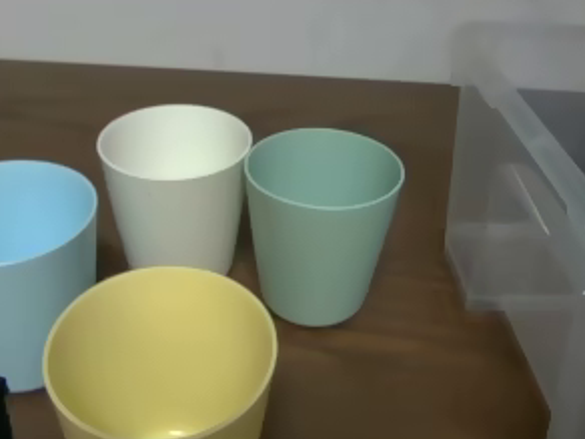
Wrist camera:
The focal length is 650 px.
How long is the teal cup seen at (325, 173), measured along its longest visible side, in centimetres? close to 10.0 centimetres
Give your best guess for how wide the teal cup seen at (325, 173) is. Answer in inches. It measures about 2.7 inches.
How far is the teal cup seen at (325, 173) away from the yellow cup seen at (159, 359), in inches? 5.5 inches or so.
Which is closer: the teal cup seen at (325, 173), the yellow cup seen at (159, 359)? The yellow cup.
